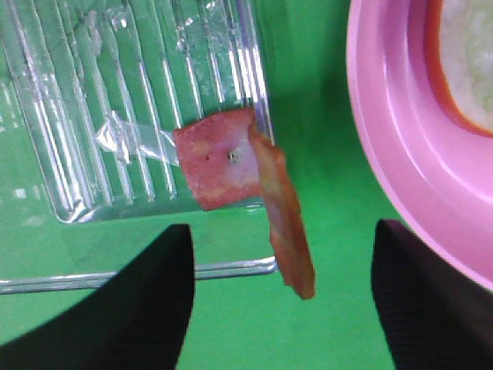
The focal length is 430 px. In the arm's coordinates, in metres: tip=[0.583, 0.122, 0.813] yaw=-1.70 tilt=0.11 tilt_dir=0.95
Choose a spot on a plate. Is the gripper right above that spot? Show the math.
Plate: pixel (487, 210)
Going straight down, the gripper lands at: (280, 251)
Offset right in the image ~ 0.082 m
Offset up in the image ~ -0.016 m (measured parallel to the ground, though from here the point appears above the landing spot)
Image right, in the arm's axes = (cos(yaw), sin(yaw)) = (cos(-1.70), sin(-1.70)) = (-0.129, -0.992)
Image up, in the arm's axes = (-sin(yaw), cos(yaw)) = (0.992, -0.129)
Move = offset right * image right + offset up * image up = 0.082 * (-0.129, -0.992) + (-0.016) * (0.992, -0.129) = (-0.026, -0.079) m
New position = tip + move = (0.583, 0.122) + (-0.026, -0.079) = (0.557, 0.043) m
Length of the move = sqrt((-0.026)**2 + (-0.079)**2) = 0.083 m
Lined up (within 0.02 m)? 0.083 >= 0.02, so no
